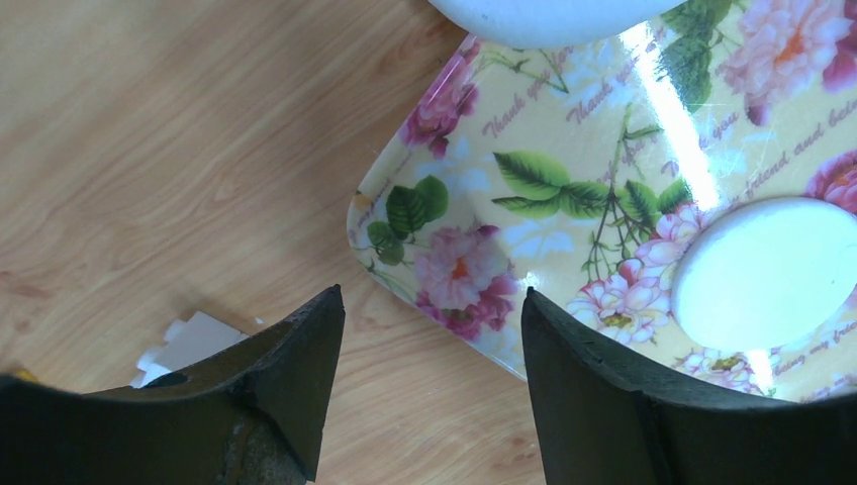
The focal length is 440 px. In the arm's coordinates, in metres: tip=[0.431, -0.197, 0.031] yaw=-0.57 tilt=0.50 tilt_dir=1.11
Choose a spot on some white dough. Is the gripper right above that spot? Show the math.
White dough: at (766, 273)
Where the gripper would land: (434, 283)
Gap right in the image ≈ 0.118 m
Gap up in the image ≈ 0.009 m
Image right, in the arm's axes = (cos(yaw), sin(yaw)) = (cos(-0.57), sin(-0.57)) = (0.842, -0.540)
Image up, in the arm's axes = (-sin(yaw), cos(yaw)) = (0.540, 0.842)
Move = gap right × image right + gap up × image up = 0.118 × (0.842, -0.540) + 0.009 × (0.540, 0.842) = (0.104, -0.056) m
New position = tip + move = (0.431, -0.197) + (0.104, -0.056) = (0.535, -0.253) m
Distance to move = √(0.104² + (-0.056)²) = 0.118 m
Lined up (within 0.02 m)? 0.118 ≥ 0.02, so no
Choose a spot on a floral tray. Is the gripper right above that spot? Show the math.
Floral tray: at (572, 154)
Where the gripper would land: (434, 283)
Gap right in the image ≈ 0.044 m
Gap up in the image ≈ 0.048 m
Image right, in the arm's axes = (cos(yaw), sin(yaw)) = (cos(-0.57), sin(-0.57)) = (0.842, -0.540)
Image up, in the arm's axes = (-sin(yaw), cos(yaw)) = (0.540, 0.842)
Move = gap right × image right + gap up × image up = 0.044 × (0.842, -0.540) + 0.048 × (0.540, 0.842) = (0.063, 0.017) m
New position = tip + move = (0.431, -0.197) + (0.063, 0.017) = (0.494, -0.180) m
Distance to move = √(0.063² + 0.017²) = 0.065 m
Lined up (within 0.02 m)? 0.065 ≥ 0.02, so no
